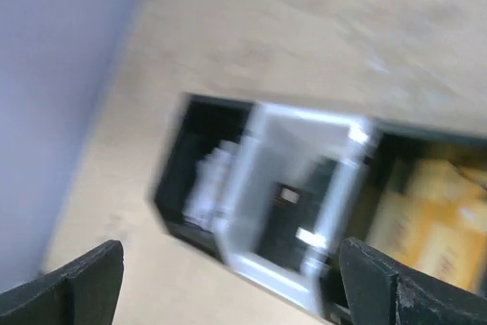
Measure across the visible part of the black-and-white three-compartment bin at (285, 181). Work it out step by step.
Actual size ≈ 18.3 cm
Edges: (319, 315), (356, 114)
Apparent size = √((356 - 319)² + (315 - 114)²) = 204 px
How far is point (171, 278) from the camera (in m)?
0.53
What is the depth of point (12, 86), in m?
0.67
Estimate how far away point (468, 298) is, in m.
0.09
